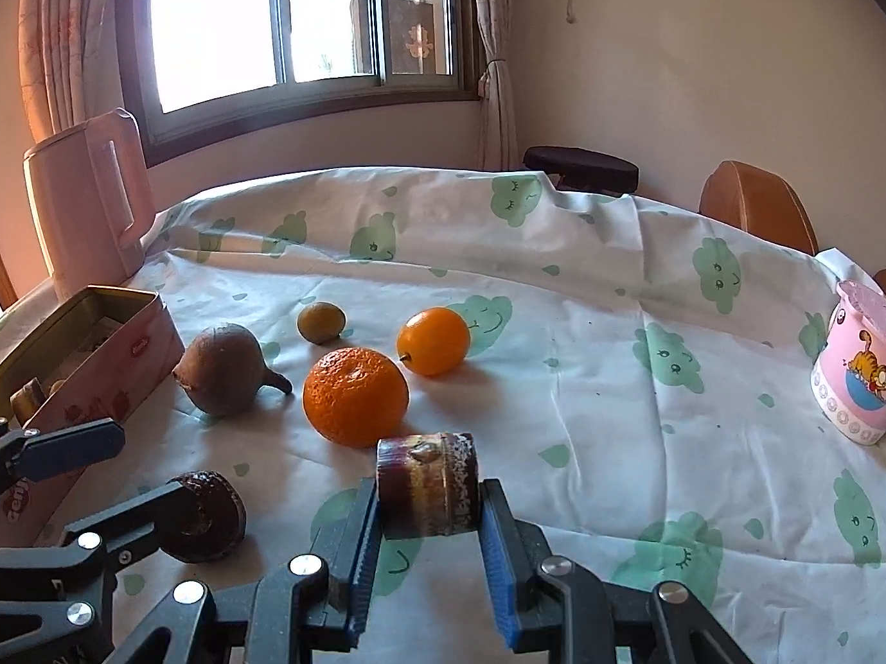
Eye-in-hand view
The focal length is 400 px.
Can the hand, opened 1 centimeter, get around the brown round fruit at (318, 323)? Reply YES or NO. NO
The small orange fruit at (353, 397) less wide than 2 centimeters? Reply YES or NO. NO
